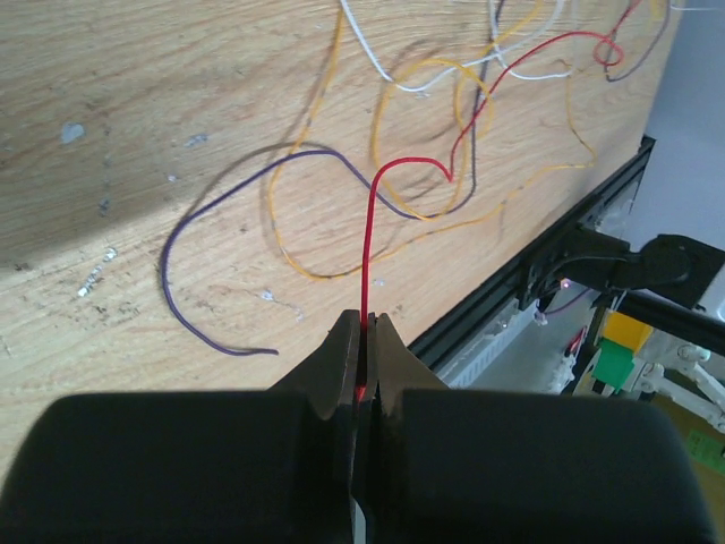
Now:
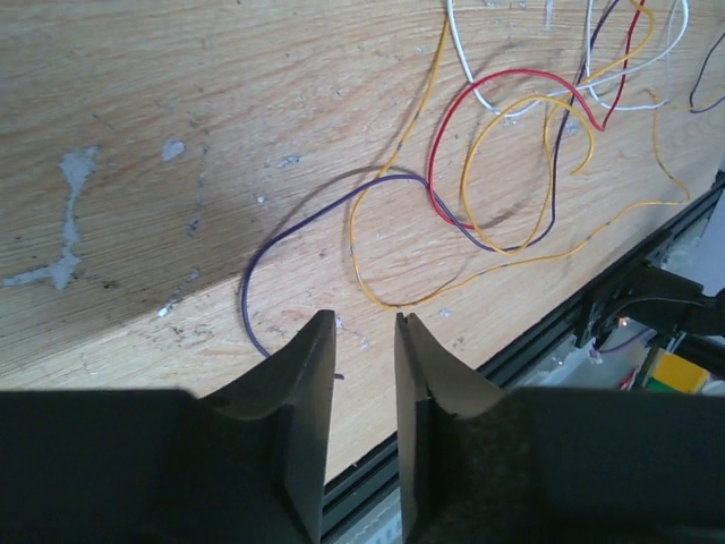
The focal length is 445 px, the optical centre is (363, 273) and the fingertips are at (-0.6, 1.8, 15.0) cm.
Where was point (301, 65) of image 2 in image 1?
[198, 45]
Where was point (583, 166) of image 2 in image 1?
[505, 134]
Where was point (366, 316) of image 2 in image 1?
[297, 288]
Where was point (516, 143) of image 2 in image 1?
[432, 115]
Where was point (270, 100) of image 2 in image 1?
[169, 81]
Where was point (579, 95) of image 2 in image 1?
[490, 67]
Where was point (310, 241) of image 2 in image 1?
[229, 217]
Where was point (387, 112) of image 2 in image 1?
[294, 89]
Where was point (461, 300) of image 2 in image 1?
[395, 269]
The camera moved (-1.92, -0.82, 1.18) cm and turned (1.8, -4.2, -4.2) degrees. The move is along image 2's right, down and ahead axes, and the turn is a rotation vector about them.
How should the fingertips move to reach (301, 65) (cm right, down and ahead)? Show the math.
Same point in image 1: (198, 45)
Lens distortion: small
With the camera's turn undone = (198, 45) rotated by (-1.8, 4.2, 4.2) degrees = (252, 57)
Parallax in x = 252 - 301 = -49 px
Pixels from centre = 252 - 363 = -111 px
Depth = (focal length · move right - pixels from centre · move ahead) / parallax = (445 · (-1.92) - (-111) · 1.18) / (-49) = (-854.4 - (-130.98)) / (-49) = -723.42 / (-49) = 14.8 cm
Right of the camera = (x - centre x) · depth / focal length = (301 - 363) · 14.8 / 445 = -2.1 cm
Down from the camera = (y - centre y) · depth / focal length = (65 - 273) · 14.8 / 445 = -6.9 cm
Offset = (right, down, depth) - fingertips = (-2.1, -6.9, 14.8) - (-0.6, 1.8, 15.0) = (-1.5, -8.7, -0.2) cm
If I closed now, would that point be between the fingertips? no
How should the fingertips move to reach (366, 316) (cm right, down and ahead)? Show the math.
Same point in image 1: (297, 288)
Lens distortion: small
With the camera's turn undone = (297, 288) rotated by (-1.8, 4.2, 4.2) degrees = (329, 298)
Parallax in x = 329 - 366 = -37 px
Pixels from centre = 329 - 363 = -34 px
Depth = (focal length · move right - pixels from centre · move ahead) / parallax = (445 · (-1.92) - (-34) · 1.18) / (-37) = (-854.4 - (-40.12)) / (-37) = -814.28 / (-37) = 22.0 cm
Right of the camera = (x - centre x) · depth / focal length = (366 - 363) · 22.0 / 445 = 0.1 cm
Down from the camera = (y - centre y) · depth / focal length = (316 - 273) · 22.0 / 445 = 2.1 cm
Offset = (right, down, depth) - fingertips = (0.1, 2.1, 22.0) - (-0.6, 1.8, 15.0) = (0.7, 0.3, 7.0) cm
If I closed now, would that point be between the fingertips? no
